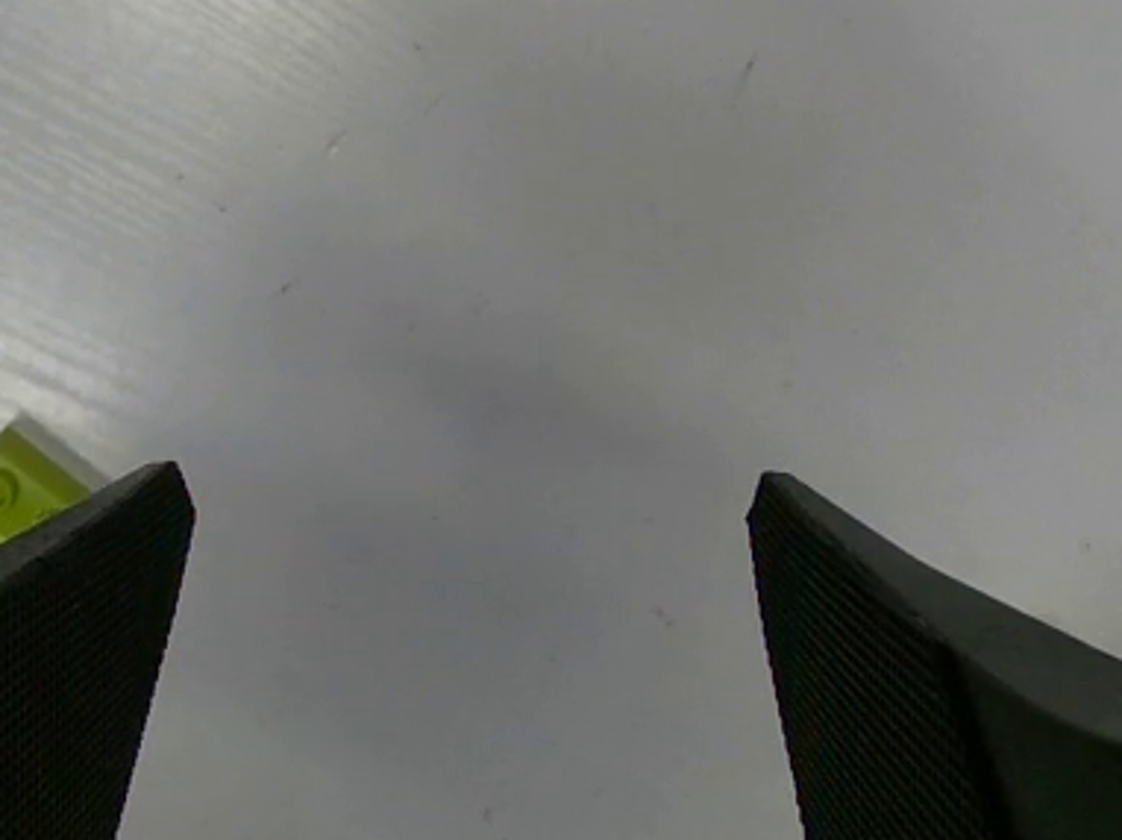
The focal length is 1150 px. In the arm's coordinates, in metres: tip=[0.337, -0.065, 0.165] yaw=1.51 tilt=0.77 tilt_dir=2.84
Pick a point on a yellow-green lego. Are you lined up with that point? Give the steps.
Yellow-green lego: at (16, 489)
Going straight down, the gripper lands at: (359, 336)
Gap right in the image ≈ -0.083 m
Gap up in the image ≈ -0.032 m
Image right, in the arm's axes = (cos(yaw), sin(yaw)) = (cos(1.51), sin(1.51)) = (0.061, 0.998)
Image up, in the arm's axes = (-sin(yaw), cos(yaw)) = (-0.998, 0.061)
Move = gap right · image right + gap up · image up = -0.083 · (0.061, 0.998) + (-0.032) · (-0.998, 0.061) = (0.027, -0.085) m
New position = tip + move = (0.337, -0.065) + (0.027, -0.085) = (0.364, -0.150) m
Distance to move = √(0.027² + (-0.085)²) = 0.089 m
Lined up (within 0.02 m)? 0.089 ≥ 0.02, so no
